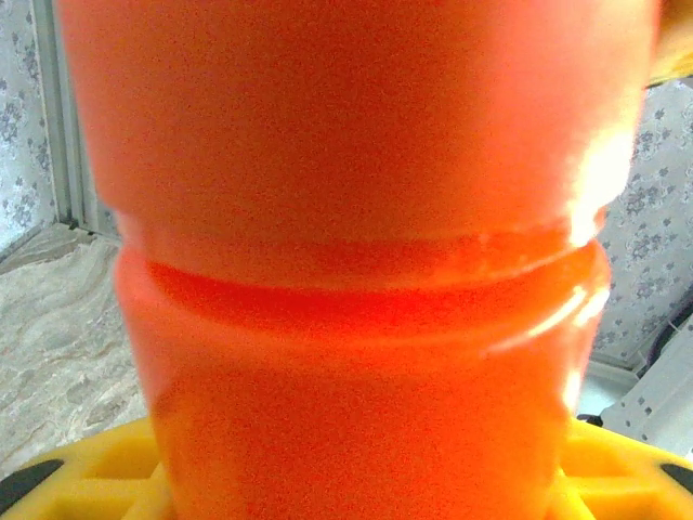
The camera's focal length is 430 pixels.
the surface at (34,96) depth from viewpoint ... 55 centimetres
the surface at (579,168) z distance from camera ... 5 centimetres
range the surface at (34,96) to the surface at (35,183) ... 12 centimetres
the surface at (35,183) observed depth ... 59 centimetres
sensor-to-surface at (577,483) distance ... 6 centimetres
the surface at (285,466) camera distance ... 5 centimetres
